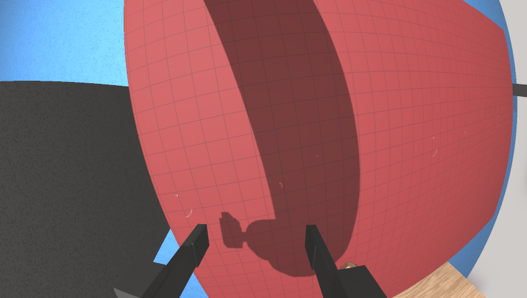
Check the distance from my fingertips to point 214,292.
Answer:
about 16.3 cm
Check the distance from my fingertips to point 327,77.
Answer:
about 14.9 cm
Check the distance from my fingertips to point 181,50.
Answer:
about 16.7 cm
